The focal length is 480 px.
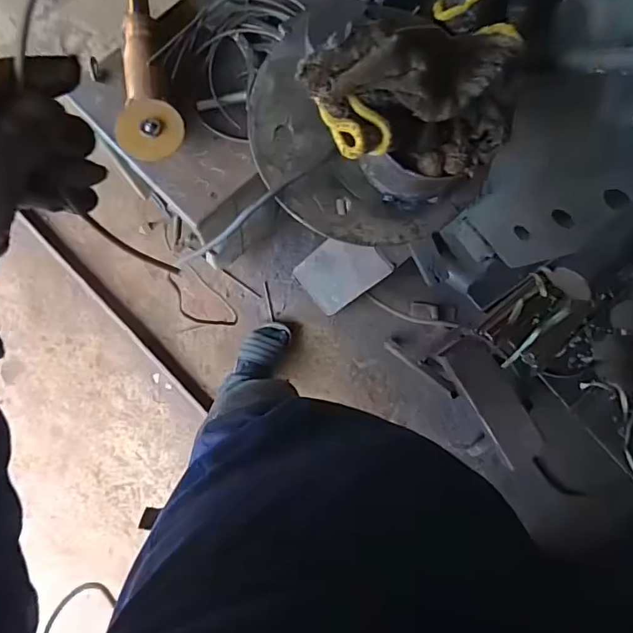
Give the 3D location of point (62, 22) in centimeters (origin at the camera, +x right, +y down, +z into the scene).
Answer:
(-69.8, -80.7, 123.0)

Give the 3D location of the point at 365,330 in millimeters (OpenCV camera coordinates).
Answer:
(130, 35, 1285)

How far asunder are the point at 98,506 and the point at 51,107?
1.244m

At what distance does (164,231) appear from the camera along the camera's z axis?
117.9 centimetres

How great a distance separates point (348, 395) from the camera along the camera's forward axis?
128.6cm

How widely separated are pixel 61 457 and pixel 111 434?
5.87 inches

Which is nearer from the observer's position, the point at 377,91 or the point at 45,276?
the point at 377,91

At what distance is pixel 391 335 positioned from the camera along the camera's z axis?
1.276m

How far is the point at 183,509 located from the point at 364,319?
941 millimetres

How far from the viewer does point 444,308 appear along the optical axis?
1287mm

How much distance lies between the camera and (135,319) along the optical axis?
1.215m

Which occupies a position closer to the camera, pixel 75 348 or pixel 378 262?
pixel 378 262

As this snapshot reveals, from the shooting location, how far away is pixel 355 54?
0.324 metres

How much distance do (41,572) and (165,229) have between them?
956 mm

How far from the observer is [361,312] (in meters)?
1.280

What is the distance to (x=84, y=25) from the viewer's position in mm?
1248

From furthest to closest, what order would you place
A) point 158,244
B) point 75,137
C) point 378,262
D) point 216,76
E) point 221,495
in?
point 158,244, point 378,262, point 216,76, point 221,495, point 75,137

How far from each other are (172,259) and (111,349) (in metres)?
0.284

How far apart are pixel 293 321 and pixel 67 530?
80.2cm

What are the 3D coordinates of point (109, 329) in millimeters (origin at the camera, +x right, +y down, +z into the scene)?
(-533, 30, 1222)

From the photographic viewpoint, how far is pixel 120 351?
123.7 cm

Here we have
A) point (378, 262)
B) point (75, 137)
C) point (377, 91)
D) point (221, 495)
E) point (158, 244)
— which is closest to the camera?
point (75, 137)
